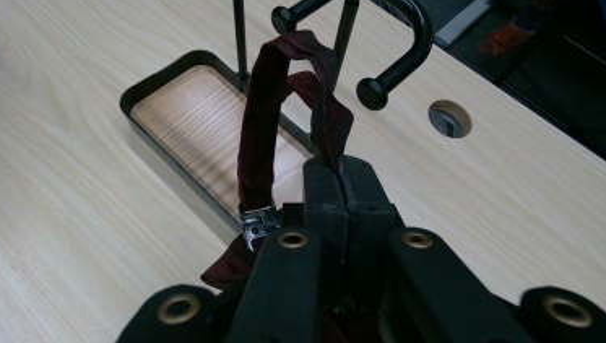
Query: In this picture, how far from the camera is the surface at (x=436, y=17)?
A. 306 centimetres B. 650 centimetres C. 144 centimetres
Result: C
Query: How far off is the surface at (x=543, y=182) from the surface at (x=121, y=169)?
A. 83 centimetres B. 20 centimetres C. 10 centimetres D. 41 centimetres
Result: D
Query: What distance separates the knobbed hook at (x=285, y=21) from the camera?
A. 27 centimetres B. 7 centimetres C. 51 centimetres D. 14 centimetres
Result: D
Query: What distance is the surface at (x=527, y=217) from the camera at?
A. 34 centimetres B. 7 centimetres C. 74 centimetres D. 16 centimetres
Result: A
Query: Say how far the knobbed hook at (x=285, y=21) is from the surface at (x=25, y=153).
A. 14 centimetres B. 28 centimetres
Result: B
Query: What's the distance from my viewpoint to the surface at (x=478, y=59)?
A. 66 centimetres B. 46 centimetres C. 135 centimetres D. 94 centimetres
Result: C
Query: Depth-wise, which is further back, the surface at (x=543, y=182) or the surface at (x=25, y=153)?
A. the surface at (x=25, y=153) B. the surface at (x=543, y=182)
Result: B
